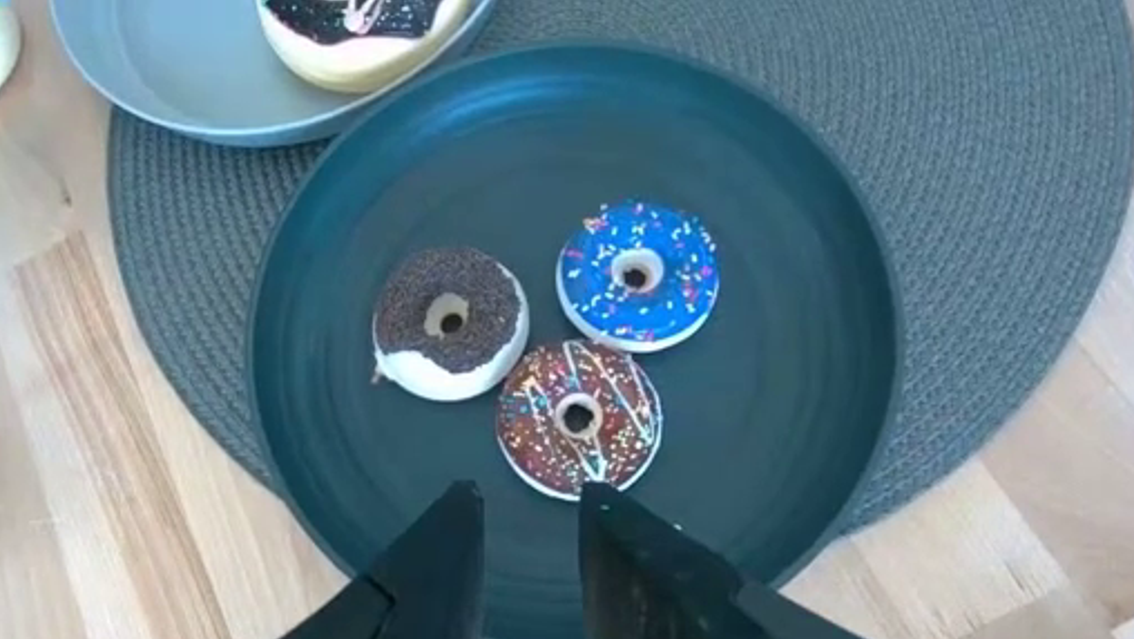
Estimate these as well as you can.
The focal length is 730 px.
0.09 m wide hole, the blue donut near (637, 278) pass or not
yes
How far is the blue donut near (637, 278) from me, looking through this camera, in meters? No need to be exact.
around 0.23 m
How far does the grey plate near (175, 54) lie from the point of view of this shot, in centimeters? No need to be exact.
around 29 cm
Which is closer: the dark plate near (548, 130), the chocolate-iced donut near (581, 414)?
the chocolate-iced donut
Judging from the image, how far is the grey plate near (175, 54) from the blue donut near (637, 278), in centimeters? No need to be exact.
around 21 cm
